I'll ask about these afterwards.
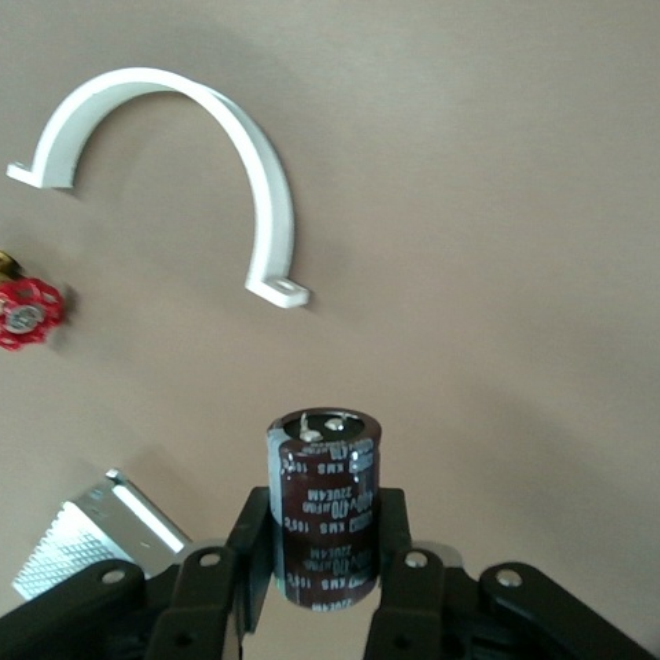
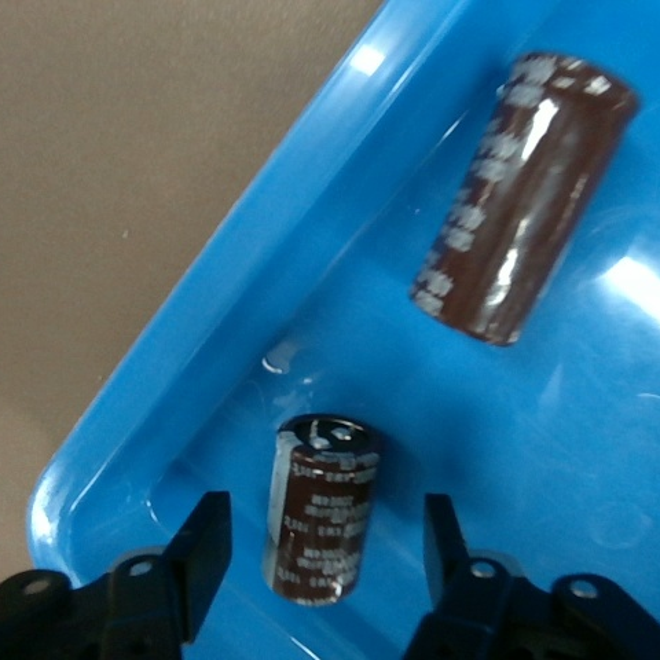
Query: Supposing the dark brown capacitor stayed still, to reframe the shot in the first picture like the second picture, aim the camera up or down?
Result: down
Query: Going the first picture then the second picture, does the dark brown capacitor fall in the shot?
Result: no
